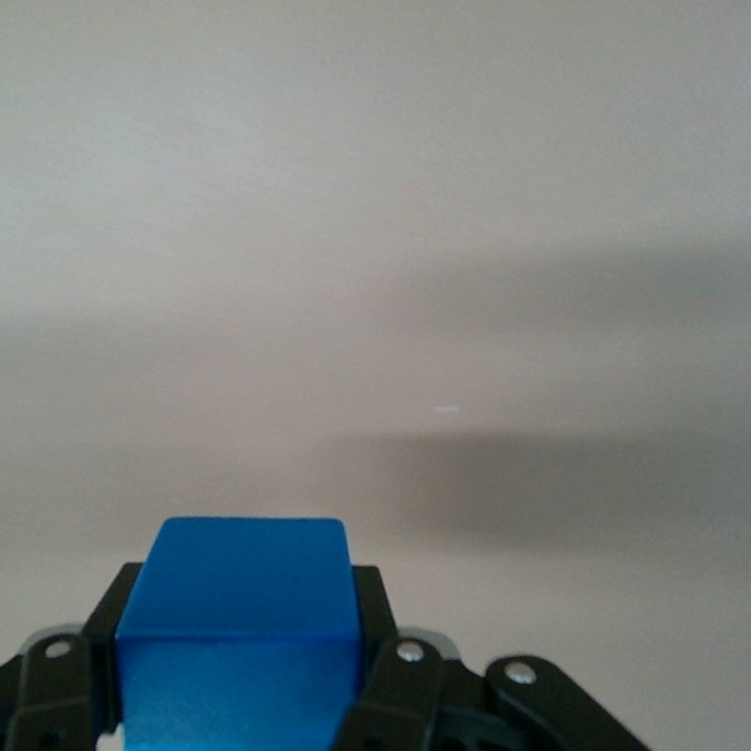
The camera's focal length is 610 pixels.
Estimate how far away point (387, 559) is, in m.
0.308
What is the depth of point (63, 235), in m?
0.297
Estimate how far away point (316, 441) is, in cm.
29.9
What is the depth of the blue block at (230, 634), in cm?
12.5
